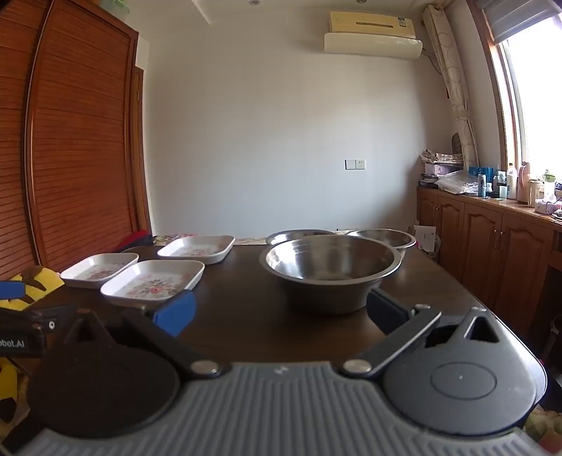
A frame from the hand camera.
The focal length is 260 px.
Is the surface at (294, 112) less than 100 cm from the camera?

no

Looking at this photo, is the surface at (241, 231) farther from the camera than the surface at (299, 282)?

yes

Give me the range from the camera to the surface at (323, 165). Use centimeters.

roughly 215 cm

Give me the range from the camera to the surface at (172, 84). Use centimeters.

roughly 206 cm

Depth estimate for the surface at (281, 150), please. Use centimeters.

roughly 215 cm

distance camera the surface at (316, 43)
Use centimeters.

roughly 189 cm

